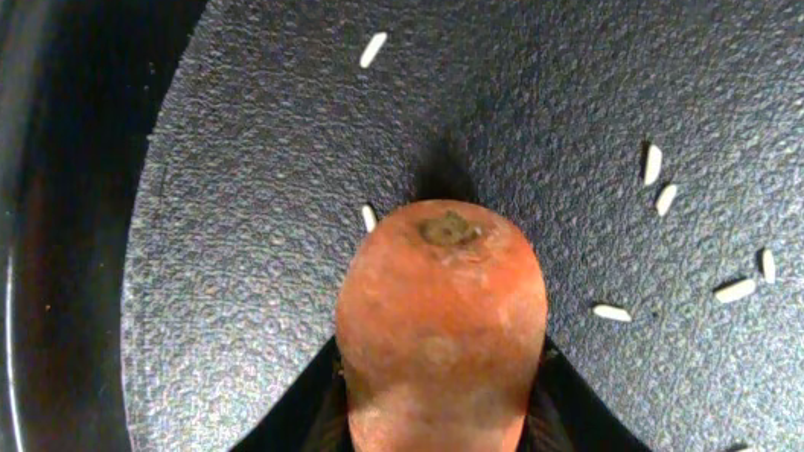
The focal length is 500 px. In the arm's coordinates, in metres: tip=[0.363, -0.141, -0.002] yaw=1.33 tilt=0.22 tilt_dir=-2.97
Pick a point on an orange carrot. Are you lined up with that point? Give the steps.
Orange carrot: at (443, 292)
Going straight down, the gripper lands at: (438, 354)
Error right in the picture: about 0.003 m
Error up in the picture: about 0.023 m
Picture right, in the arm's axes = (cos(yaw), sin(yaw)) = (cos(1.33), sin(1.33)) = (0.238, 0.971)
Picture up, in the arm's axes = (-sin(yaw), cos(yaw)) = (-0.971, 0.238)
Move = error right * picture right + error up * picture up = 0.003 * (0.238, 0.971) + 0.023 * (-0.971, 0.238) = (-0.022, 0.008) m
New position = tip + move = (0.363, -0.141) + (-0.022, 0.008) = (0.341, -0.133) m
Distance to move = sqrt((-0.022)^2 + 0.008^2) = 0.023 m
Lined up (within 0.02 m)? 0.023 >= 0.02, so no
